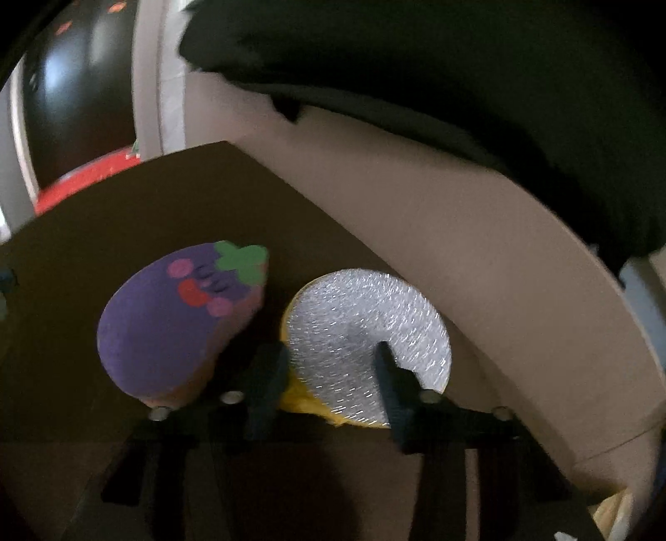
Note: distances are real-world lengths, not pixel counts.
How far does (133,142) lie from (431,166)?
214.6cm

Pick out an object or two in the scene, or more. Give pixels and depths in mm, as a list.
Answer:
- round yellow sponge (366, 333): 138 mm
- eggplant-shaped sponge (175, 316): 104 mm

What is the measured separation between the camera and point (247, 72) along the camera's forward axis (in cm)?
18.9

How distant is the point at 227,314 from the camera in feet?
0.38

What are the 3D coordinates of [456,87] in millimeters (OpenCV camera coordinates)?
(65, -101, 92)

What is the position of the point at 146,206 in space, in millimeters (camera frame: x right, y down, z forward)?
(-180, -73, 193)

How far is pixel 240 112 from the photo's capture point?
28.3 centimetres

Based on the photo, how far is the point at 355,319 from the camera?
144 millimetres

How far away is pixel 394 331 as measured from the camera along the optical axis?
0.492 ft

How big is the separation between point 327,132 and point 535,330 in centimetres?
22.8

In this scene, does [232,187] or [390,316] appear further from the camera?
[232,187]

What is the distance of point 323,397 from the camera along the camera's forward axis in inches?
4.63

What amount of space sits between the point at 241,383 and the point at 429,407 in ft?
0.21

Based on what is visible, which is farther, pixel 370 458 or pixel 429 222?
pixel 429 222

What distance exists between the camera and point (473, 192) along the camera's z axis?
134 mm

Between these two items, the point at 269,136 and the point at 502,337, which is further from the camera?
the point at 269,136

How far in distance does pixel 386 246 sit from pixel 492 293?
9.3cm

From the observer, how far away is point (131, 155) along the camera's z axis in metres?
1.20
